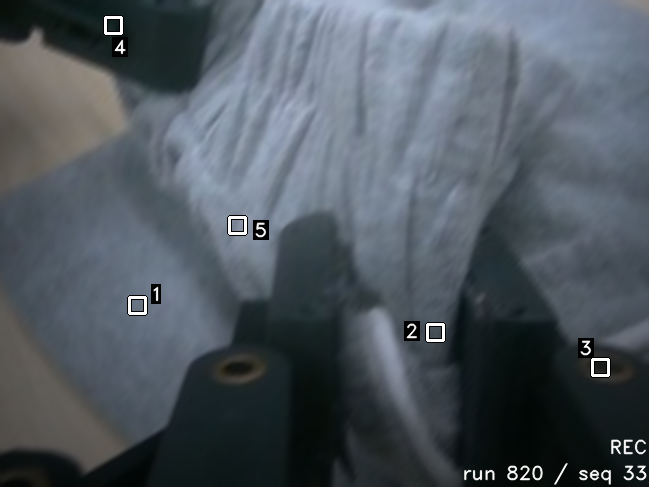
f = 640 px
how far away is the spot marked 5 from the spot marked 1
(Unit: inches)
3.0 inches

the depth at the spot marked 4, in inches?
5.8 inches

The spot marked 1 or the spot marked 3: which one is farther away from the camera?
The spot marked 1

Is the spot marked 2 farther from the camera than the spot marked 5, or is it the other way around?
The spot marked 5

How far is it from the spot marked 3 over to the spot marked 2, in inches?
0.9 inches

